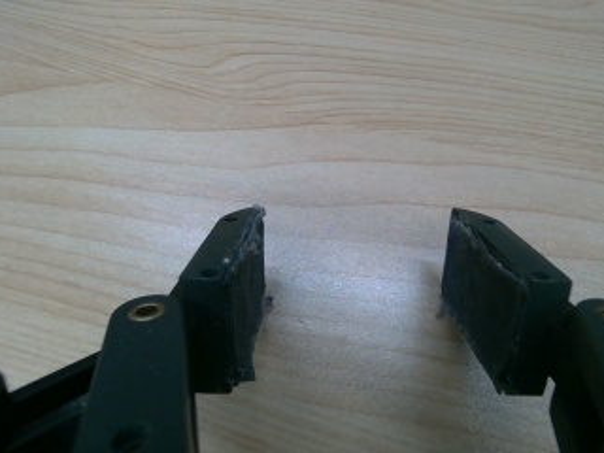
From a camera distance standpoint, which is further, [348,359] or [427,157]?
[427,157]

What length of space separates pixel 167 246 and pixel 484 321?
0.278ft

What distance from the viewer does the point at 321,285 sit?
0.361 ft

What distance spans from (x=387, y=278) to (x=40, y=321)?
91mm

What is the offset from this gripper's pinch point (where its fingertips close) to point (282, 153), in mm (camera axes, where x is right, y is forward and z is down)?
(-21, 21, -30)

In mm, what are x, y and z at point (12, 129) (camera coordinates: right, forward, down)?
(-98, 143, -33)

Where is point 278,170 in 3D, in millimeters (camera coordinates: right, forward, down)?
(-7, 130, -17)

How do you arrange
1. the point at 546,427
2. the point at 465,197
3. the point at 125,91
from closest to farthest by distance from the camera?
the point at 546,427 → the point at 465,197 → the point at 125,91

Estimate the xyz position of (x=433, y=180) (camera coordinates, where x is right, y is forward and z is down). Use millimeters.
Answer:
(41, 125, -14)

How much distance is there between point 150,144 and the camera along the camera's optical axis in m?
0.137

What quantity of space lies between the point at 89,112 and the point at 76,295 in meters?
0.069

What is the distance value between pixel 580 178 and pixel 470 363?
0.234 ft

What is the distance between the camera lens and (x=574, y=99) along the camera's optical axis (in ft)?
0.460

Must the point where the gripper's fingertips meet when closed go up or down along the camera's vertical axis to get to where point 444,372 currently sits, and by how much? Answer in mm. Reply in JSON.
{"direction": "down", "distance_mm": 29}

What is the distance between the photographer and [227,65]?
0.155 meters

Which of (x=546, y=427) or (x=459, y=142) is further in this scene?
(x=459, y=142)

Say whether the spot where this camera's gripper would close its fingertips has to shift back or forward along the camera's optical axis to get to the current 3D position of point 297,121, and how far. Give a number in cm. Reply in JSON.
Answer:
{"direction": "forward", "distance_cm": 2.8}

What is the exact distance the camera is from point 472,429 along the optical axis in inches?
3.60

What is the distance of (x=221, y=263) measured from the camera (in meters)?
0.072

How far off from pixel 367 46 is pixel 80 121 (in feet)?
0.353

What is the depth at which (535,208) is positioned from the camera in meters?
0.119

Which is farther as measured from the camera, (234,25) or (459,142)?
(234,25)

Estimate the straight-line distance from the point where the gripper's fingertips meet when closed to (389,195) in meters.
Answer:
0.023

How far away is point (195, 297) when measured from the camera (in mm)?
68

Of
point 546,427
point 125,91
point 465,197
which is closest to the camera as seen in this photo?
point 546,427

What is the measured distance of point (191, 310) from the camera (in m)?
0.069

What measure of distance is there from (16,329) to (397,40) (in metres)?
0.157
